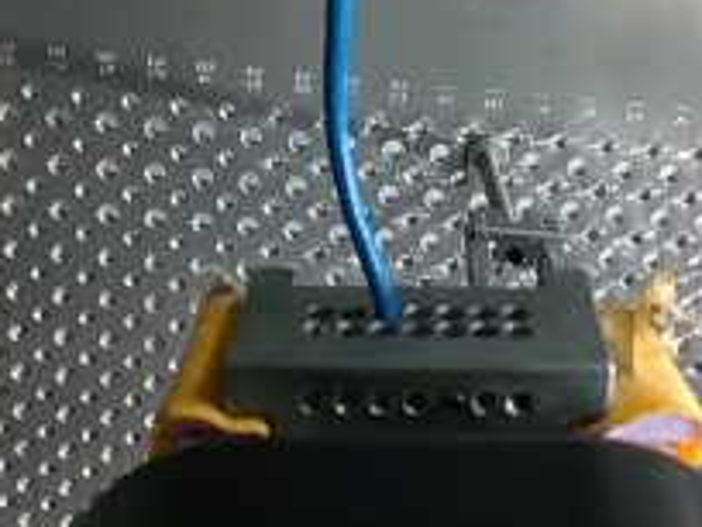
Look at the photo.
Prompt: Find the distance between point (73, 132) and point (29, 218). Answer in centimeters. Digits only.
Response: 4.8

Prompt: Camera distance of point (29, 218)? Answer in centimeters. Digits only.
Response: 49.1

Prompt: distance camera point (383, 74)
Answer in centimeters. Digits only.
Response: 45.5

